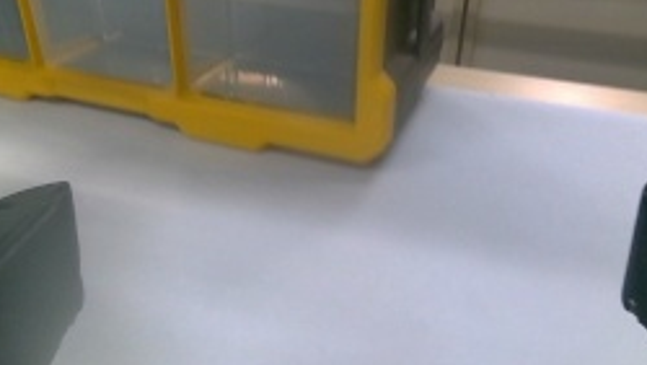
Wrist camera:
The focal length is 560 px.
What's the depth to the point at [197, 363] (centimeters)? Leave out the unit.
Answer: 20.4
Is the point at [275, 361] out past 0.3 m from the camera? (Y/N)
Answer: N
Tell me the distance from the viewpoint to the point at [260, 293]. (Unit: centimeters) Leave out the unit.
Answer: 23.5
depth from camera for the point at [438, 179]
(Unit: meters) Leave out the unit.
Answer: 0.310
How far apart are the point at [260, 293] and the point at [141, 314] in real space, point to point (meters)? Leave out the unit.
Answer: 0.048
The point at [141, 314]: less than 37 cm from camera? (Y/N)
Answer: Y
